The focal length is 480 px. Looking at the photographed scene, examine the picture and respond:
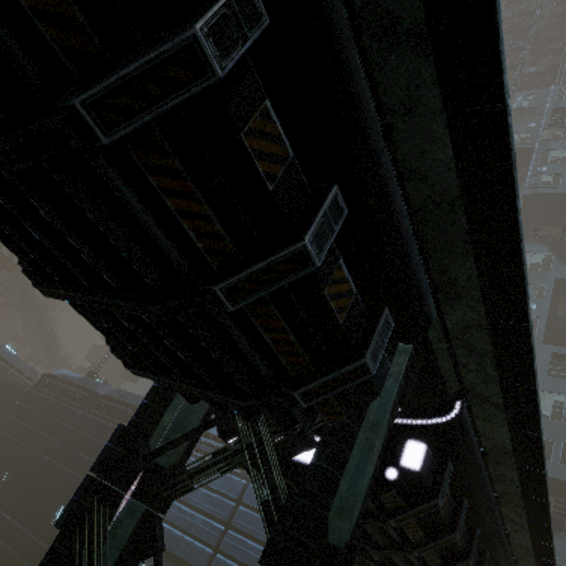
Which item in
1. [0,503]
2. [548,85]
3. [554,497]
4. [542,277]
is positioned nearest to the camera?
[0,503]

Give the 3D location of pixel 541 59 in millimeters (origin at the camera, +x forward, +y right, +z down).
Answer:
(56199, 28973, -25249)

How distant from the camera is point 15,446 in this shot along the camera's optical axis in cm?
2678

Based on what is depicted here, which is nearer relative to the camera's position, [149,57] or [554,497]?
[149,57]

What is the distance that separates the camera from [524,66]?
56.4 meters

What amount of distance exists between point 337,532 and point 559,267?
126 feet

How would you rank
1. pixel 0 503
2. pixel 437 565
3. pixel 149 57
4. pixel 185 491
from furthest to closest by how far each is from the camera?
pixel 0 503 > pixel 437 565 > pixel 185 491 > pixel 149 57

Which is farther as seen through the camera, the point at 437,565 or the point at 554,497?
the point at 554,497

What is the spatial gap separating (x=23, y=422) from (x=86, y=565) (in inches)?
1086

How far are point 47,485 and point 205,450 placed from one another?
9258 millimetres

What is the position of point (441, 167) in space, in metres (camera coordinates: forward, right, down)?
(3.89, 1.24, -0.91)

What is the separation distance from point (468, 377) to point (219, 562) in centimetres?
1584

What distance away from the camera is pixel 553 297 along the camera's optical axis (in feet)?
122

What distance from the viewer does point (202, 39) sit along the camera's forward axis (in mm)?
2120

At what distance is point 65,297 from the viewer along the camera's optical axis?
3946 millimetres

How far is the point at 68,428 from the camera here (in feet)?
85.6

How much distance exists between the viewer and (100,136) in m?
2.26

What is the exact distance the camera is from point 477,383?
247 inches

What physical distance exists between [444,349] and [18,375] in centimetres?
3765

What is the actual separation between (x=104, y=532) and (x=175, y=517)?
16.5 metres

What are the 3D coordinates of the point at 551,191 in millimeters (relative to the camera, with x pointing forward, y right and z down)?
(38667, 20731, -7059)

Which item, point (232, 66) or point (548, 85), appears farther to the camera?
point (548, 85)

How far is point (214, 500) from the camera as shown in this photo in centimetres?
1983
